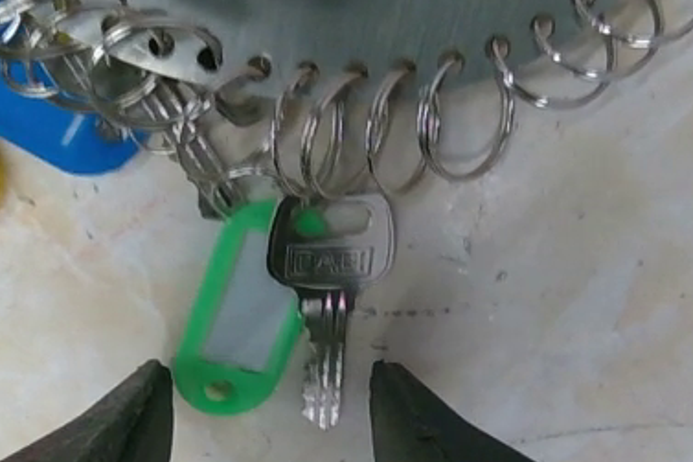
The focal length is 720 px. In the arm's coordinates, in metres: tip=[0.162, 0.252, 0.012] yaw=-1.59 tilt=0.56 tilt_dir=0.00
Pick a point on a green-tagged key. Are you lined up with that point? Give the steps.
Green-tagged key: at (243, 332)
Going straight down, the gripper lands at: (276, 369)
Gap right in the picture: about -0.006 m
Gap up in the picture: about 0.008 m
Picture right, in the arm's axes = (cos(yaw), sin(yaw)) = (cos(-1.59), sin(-1.59)) = (-0.019, -1.000)
Picture up, in the arm's axes = (-sin(yaw), cos(yaw)) = (1.000, -0.019)
Move = gap right * picture right + gap up * picture up = -0.006 * (-0.019, -1.000) + 0.008 * (1.000, -0.019) = (0.008, 0.006) m
New position = tip + move = (0.162, 0.252) + (0.008, 0.006) = (0.170, 0.258) m
Distance to move = sqrt(0.008^2 + 0.006^2) = 0.010 m
Lined up (within 0.02 m)? 0.010 < 0.02, so yes
